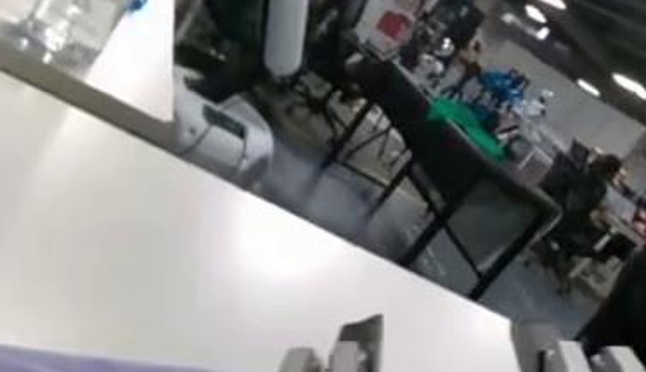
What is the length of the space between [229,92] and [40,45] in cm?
184.0

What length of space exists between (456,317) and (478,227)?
7.273ft

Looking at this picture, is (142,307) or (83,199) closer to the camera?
(142,307)

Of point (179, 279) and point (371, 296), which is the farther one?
point (371, 296)

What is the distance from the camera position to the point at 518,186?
239.4 centimetres

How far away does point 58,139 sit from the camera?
1.506ft

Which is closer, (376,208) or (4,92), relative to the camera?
(4,92)

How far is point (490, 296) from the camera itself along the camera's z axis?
3391 mm

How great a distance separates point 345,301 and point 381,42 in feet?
16.710

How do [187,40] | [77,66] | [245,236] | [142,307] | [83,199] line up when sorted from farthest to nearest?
[187,40] > [77,66] > [245,236] > [83,199] > [142,307]

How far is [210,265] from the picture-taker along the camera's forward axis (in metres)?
0.438

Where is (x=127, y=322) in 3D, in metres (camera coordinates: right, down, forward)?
(-0.109, 0.078, 0.342)

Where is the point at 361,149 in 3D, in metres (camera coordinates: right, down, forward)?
(0.298, -0.269, 4.276)

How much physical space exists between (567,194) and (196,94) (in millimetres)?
3591

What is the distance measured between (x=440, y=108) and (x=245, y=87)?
0.903m

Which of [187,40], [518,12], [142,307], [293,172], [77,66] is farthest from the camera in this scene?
[518,12]

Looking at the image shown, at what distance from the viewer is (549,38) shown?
22.151ft

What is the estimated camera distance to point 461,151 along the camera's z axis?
7.850ft

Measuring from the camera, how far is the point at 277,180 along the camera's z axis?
2.893 meters

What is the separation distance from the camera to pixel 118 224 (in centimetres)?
41.5

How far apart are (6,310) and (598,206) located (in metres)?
4.809

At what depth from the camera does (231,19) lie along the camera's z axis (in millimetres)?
2794

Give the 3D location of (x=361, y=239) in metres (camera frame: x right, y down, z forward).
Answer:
(0.204, 0.275, 2.931)
